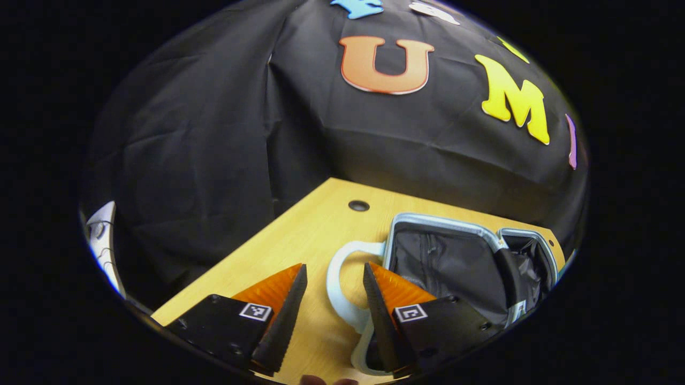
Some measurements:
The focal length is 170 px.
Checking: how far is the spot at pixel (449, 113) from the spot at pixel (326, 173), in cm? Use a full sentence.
A straight line from the spot at pixel (449, 113) to the spot at pixel (326, 173) would be 44.2 centimetres long.
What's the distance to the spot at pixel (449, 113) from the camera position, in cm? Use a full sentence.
In this image, the depth of the spot at pixel (449, 113) is roughly 33.9 centimetres.
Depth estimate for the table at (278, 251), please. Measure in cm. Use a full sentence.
In this image, the depth of the table at (278, 251) is roughly 24.2 centimetres.
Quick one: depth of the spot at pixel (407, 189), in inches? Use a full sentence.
The spot at pixel (407, 189) sits 19.4 inches from the camera.
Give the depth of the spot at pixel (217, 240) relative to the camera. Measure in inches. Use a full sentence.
The spot at pixel (217, 240) has a depth from the camera of 18.5 inches.
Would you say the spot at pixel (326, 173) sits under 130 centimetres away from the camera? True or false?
True
